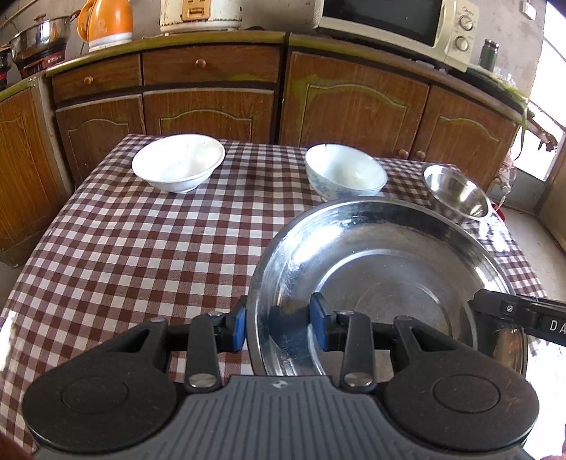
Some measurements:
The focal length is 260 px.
- Can you tell me which is farther away, point (108, 270) or the steel plate at (385, 279)? Reply in plain English.
- Point (108, 270) is deeper.
- How far into the scene is the counter at (149, 247), counting from the camera? Reply in plain English.
- 309 mm from the camera.
- I'm wondering how far the counter at (149, 247) is from the steel plate at (385, 279). Reply in plain English.
- It comes to 277 mm.
- What's the depth of point (331, 21) in this frame? Reply in plain English.
- Approximately 487 mm.
- How far is point (337, 221) from where the picture was taken? Reply in plain English.
- I'd say 192 mm.
